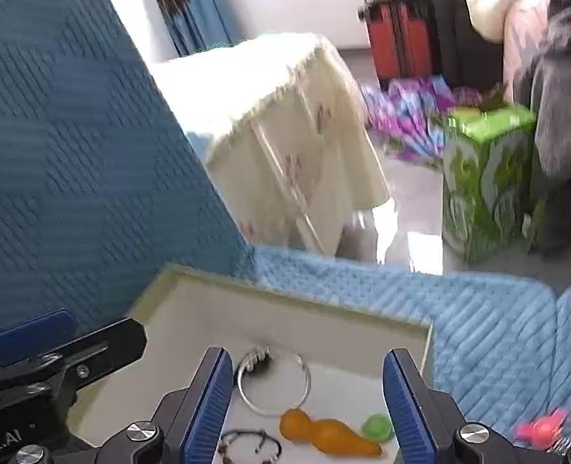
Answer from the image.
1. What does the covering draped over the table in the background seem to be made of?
It seems to be made of fabric.
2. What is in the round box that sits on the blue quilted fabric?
The box has straight sides and corners; it holds small trinkets.
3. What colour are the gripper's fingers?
The gripper's fingers are black.
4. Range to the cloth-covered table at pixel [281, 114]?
23.8 inches
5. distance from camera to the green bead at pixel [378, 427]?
11.0 inches
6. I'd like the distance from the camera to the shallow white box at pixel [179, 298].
14.3 inches
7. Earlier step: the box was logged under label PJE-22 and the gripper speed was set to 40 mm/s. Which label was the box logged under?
The box was logged under label PJE-22.
